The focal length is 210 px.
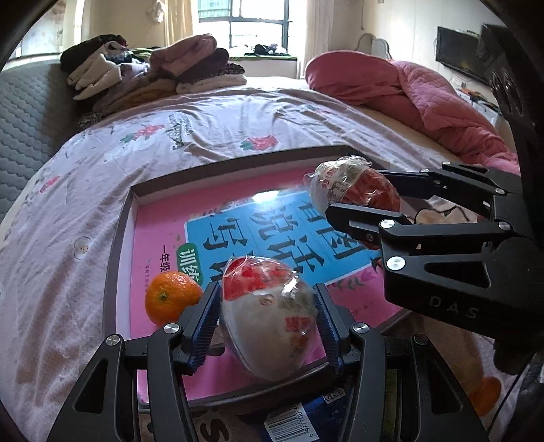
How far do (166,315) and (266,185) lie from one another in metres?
0.178

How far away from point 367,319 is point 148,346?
13.4 centimetres

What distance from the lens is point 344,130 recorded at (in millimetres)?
393

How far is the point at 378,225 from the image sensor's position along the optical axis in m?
0.099

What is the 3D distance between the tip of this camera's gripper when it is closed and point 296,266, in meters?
0.039

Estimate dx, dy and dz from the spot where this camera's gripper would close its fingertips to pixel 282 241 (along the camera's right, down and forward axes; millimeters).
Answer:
(12, -27, 50)

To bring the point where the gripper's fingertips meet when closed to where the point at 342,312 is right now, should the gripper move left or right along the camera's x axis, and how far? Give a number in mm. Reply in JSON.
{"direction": "right", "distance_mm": 34}

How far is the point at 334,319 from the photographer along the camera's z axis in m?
0.082

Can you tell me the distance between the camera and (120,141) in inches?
14.16

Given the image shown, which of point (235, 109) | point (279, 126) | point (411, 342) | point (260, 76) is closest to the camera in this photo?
point (411, 342)

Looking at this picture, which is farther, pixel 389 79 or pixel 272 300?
pixel 389 79

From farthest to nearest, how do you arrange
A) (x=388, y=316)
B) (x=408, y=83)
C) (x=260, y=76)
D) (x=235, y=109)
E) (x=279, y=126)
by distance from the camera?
1. (x=260, y=76)
2. (x=408, y=83)
3. (x=235, y=109)
4. (x=279, y=126)
5. (x=388, y=316)

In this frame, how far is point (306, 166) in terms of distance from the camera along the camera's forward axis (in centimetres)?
27.0

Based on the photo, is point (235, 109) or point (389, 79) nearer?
point (235, 109)

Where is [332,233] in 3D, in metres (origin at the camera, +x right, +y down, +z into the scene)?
(0.059, 0.000, 0.188)

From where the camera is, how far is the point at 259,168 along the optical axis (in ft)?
0.826

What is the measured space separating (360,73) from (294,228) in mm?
771

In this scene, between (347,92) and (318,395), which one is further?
(347,92)

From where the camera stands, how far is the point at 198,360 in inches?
2.74

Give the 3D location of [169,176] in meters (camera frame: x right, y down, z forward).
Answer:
(-0.114, -0.066, 0.217)

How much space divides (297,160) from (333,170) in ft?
0.466

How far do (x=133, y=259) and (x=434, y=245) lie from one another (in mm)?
218

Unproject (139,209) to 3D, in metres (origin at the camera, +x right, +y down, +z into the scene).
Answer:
(-0.150, -0.027, 0.209)

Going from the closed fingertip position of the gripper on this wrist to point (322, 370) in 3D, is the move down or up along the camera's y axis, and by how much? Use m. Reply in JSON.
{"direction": "down", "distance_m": 0.034}

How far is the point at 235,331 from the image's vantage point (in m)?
0.078

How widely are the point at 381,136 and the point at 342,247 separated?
38.1 centimetres

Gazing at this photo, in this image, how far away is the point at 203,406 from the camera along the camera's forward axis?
0.228ft
